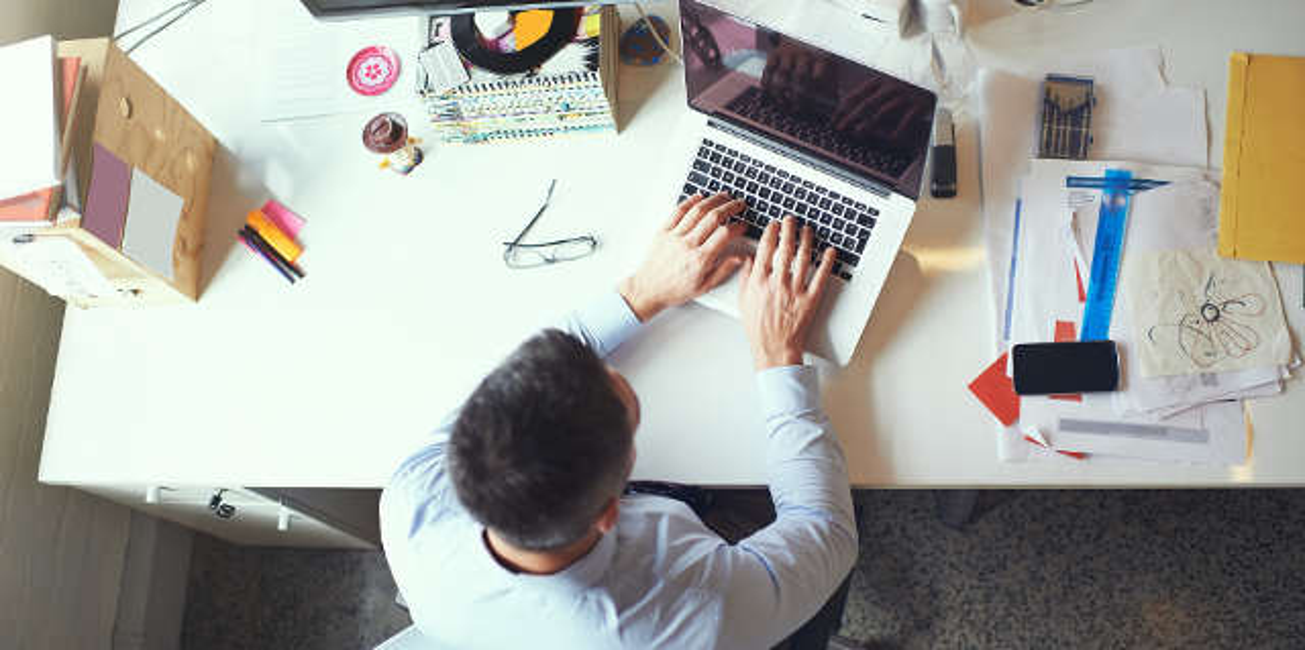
Query: How far into the scene is point <786, 538>, counting from the camera, in centimeters? Roughly is fine. Write numbers in words.
Result: One hundred twenty-four centimetres.
Query: Which one is more in the foreground, point <390, 121> or the black smartphone located at <1065, 367>?
Result: The black smartphone located at <1065, 367>.
Query: Can you tell how far the laptop keyboard located at <784, 202> is from the camera, in centimeters? Roughly is fine. Write numbers in words.
Result: One hundred thirty-eight centimetres.
Query: Please report the distance between the lens and the blue ruler located at <1106, 255>. In centimeters, please. Roughly is fine. Write numbers in words.
Result: One hundred thirty-five centimetres.
Query: From the camera, how far is point <1291, 269>, in centimeters? Roughly is fine. Write numbers in words.
Result: One hundred thirty-three centimetres.
